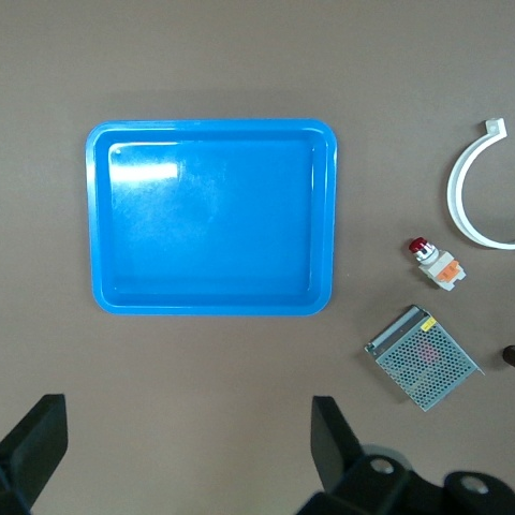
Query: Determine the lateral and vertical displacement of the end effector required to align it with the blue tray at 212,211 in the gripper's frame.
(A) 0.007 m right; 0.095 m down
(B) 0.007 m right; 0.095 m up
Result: (B) 0.007 m right; 0.095 m up
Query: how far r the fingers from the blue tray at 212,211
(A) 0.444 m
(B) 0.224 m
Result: (A) 0.444 m
